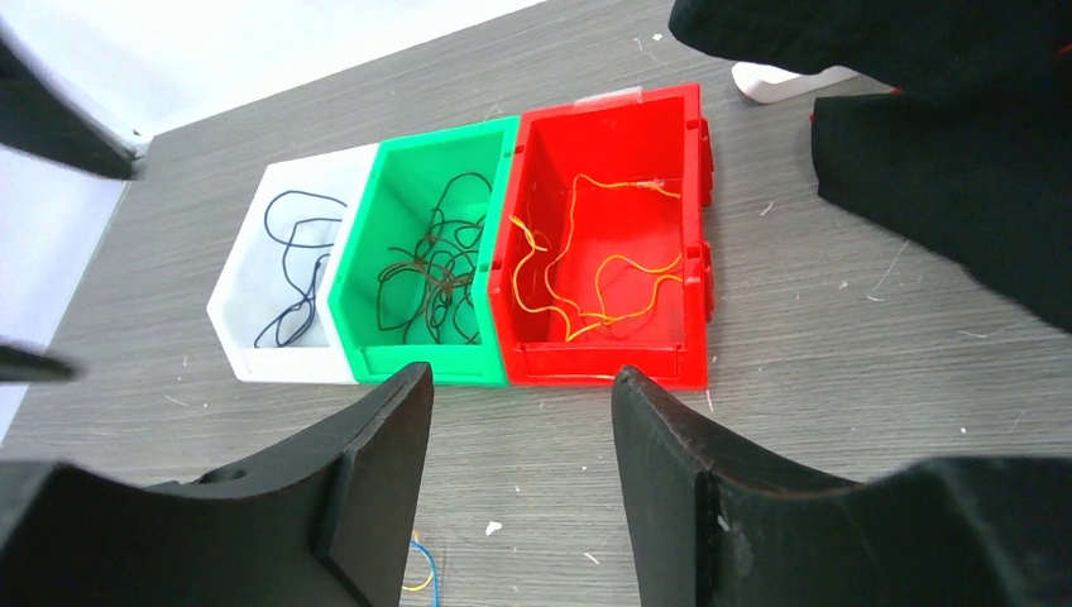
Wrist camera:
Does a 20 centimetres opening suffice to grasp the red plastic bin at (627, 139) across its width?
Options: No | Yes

Yes

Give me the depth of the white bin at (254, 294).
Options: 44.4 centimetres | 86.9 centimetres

44.4 centimetres

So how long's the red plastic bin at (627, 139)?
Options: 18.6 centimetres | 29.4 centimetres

18.6 centimetres

